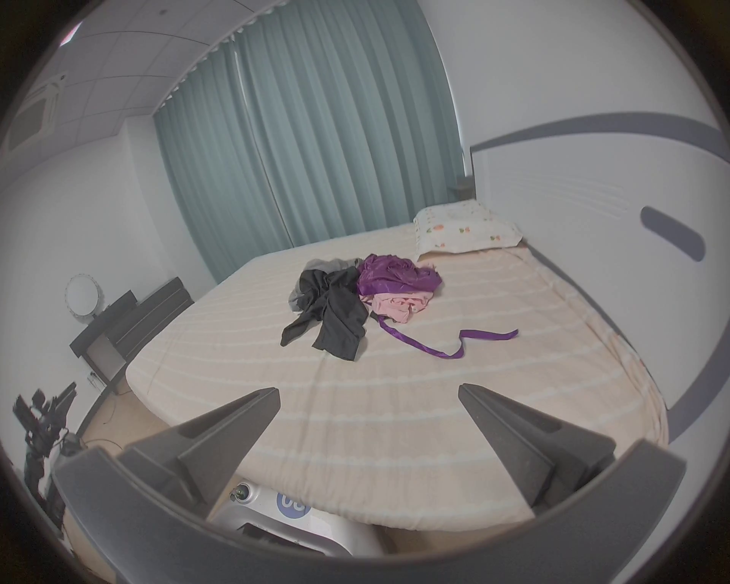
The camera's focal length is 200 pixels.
> How far off is point (291, 200) from whoever took this picture? Give it in cm. Round it.
169 cm.
> How far off is point (343, 196) from whoever took this picture? Give it in cm. Round it.
160 cm.
> How far off is point (488, 262) from whoever took this picture? Give it in cm. Round it.
64 cm.
> How far off is point (421, 251) from whoever took this picture? Give it in cm. Round it.
76 cm.
> How far off is point (290, 186) from whoever took this picture? Give it in cm. Round it.
161 cm.
> How far off is point (213, 152) from whoever took this picture? Give it in cm. Round it.
149 cm.
